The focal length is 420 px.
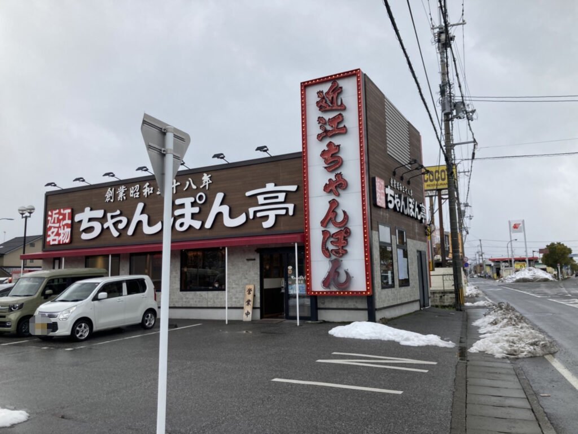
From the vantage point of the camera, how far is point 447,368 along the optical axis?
715 centimetres

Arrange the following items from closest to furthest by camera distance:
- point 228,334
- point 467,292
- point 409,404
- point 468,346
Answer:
point 409,404, point 468,346, point 228,334, point 467,292

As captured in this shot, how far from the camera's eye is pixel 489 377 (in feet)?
21.7

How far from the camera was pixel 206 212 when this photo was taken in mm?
15516

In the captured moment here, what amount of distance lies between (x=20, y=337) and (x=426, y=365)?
11054 millimetres

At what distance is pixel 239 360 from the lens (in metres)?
7.96

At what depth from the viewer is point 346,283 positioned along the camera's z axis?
1222 cm

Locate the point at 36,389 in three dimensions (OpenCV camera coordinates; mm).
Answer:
(-3742, 2560, 6203)

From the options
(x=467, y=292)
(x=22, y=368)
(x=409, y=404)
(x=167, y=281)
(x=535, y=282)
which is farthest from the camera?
(x=535, y=282)

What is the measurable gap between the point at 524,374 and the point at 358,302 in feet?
19.3

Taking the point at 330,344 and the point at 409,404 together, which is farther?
the point at 330,344

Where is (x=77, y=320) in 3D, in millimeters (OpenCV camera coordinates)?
(-5342, 2611, 10531)

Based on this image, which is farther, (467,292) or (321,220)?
(467,292)

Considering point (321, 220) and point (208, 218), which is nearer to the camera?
point (321, 220)

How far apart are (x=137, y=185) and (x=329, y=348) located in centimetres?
1172

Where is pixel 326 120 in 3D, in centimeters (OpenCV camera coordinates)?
(118, -304, 1314)

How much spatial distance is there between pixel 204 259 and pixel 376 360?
29.4 feet

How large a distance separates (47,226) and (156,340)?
1228 cm

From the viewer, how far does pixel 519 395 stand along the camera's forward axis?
5617 mm

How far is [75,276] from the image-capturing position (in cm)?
1377

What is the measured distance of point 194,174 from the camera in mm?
16000

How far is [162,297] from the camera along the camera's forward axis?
334 centimetres

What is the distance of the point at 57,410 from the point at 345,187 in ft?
30.5
